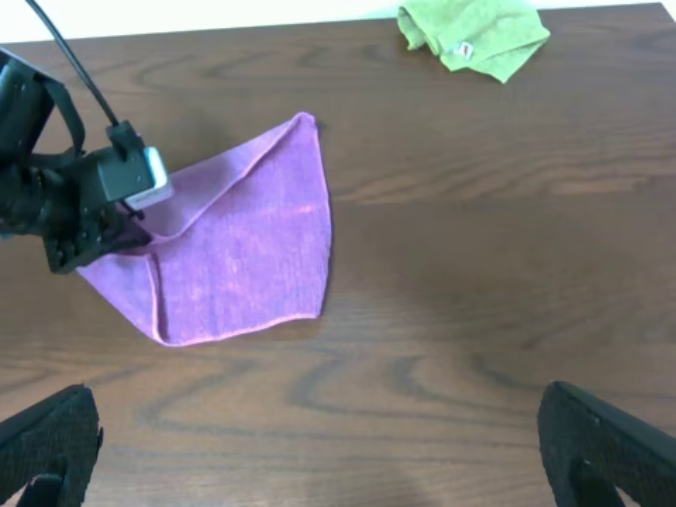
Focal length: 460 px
The distance from the camera to point x=40, y=306 is 46.3 cm.
The distance from the camera to point x=482, y=258 is 49.7 cm.
Measured from the camera, point x=119, y=244 is 41.5 cm away.
By my estimate, point x=587, y=476 is 8.5 cm from the camera.
Of point x=4, y=110 and point x=416, y=99, the more remote from the camera is point x=416, y=99.
Relative to the camera, point x=482, y=278 sits at a depth of 48.5 cm.
In the real scene, point x=416, y=99 and point x=119, y=244 are separated by 41.8 cm, point to point.
